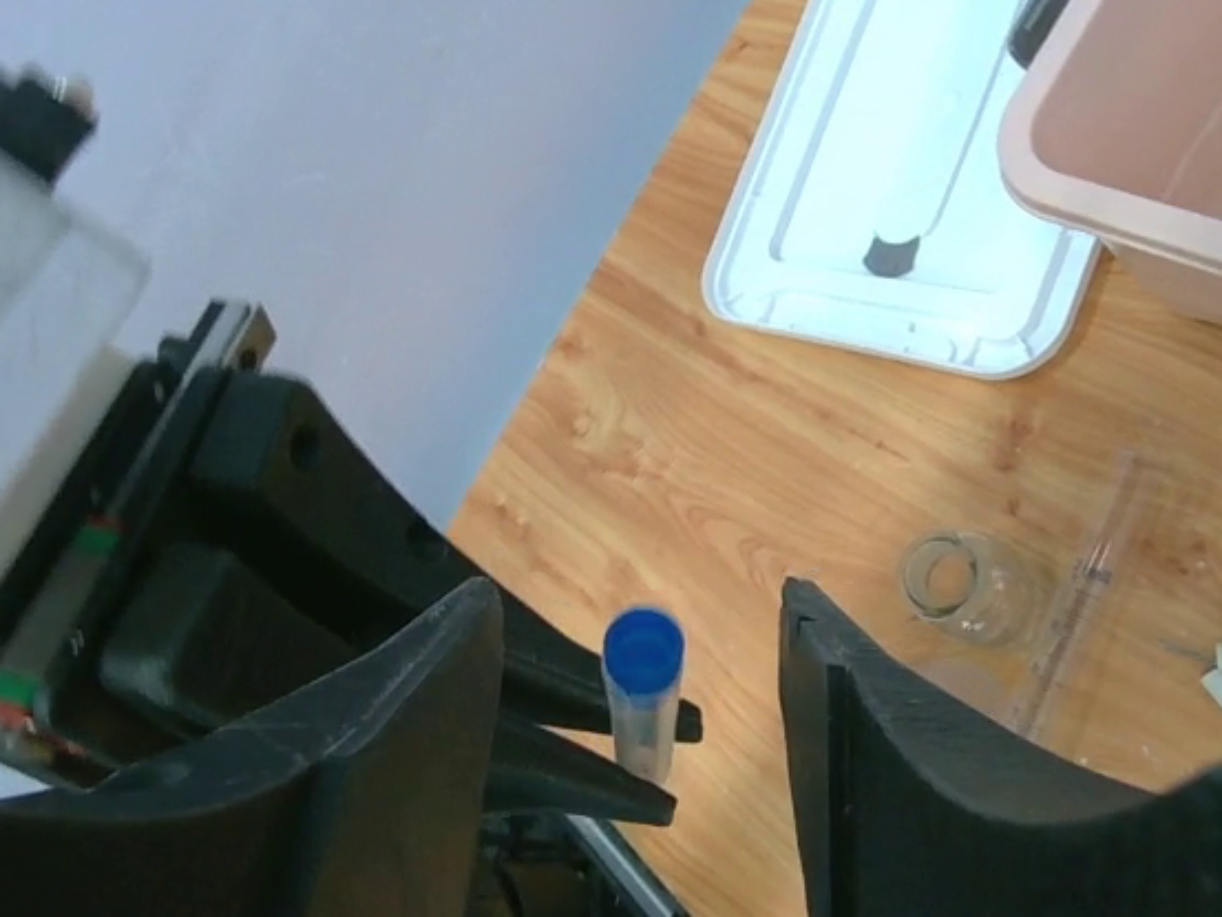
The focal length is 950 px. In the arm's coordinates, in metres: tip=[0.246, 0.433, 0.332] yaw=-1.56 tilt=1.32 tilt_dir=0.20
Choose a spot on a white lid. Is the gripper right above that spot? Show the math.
White lid: pixel (871, 162)
Going straight down, the gripper lands at: (1124, 760)
Offset right in the image: about -0.075 m
Offset up in the image: about 0.324 m
Image right, in the arm's axes = (cos(yaw), sin(yaw)) = (cos(-1.56), sin(-1.56)) = (0.011, -1.000)
Image up, in the arm's axes = (-sin(yaw), cos(yaw)) = (1.000, 0.011)
Move = offset right * image right + offset up * image up = -0.075 * (0.011, -1.000) + 0.324 * (1.000, 0.011) = (0.323, 0.079) m
Goal = tip + move = (0.246, 0.433) + (0.323, 0.079) = (0.569, 0.512) m
Length of the move = sqrt(0.323^2 + 0.079^2) = 0.333 m
Lined up (within 0.02 m)? 0.333 >= 0.02, so no
